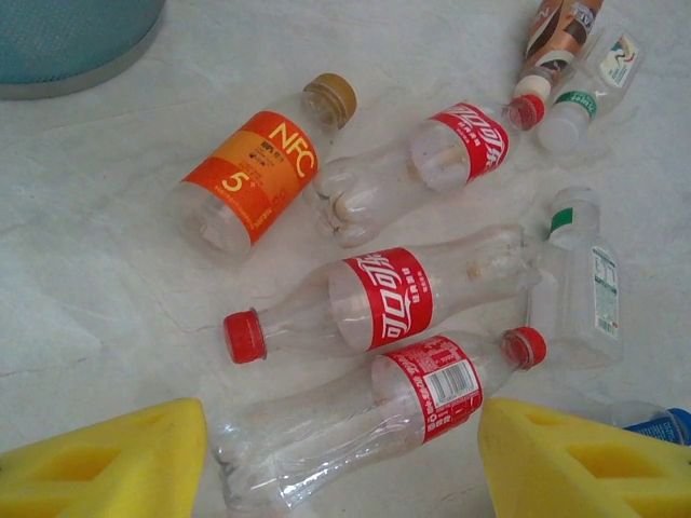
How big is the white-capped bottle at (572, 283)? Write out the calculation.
Physical span ≈ 16.3 cm
Edge pixels: (569, 188), (576, 368)
Span in the image = √((576 − 569)² + (368 − 188)²) = 180 px
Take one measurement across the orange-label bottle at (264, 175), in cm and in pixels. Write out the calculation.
Physical span ≈ 5.4 cm
Edge pixels: (226, 141), (291, 200)
Span in the image = √((291 − 226)² + (200 − 141)²) = 88 px
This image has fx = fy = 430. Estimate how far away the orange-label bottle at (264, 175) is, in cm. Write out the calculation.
Distance from the camera = focal length × physical span ÷ span in the image = 430 × 5.4 ÷ 88 = 26.4 cm
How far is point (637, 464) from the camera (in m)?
0.066
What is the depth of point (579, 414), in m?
0.364
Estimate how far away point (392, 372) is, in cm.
26.3
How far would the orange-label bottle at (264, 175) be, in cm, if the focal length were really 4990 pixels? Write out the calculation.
Distance from the camera = focal length × physical span ÷ span in the image = 4990 × 5.4 ÷ 88 = 306.2 cm
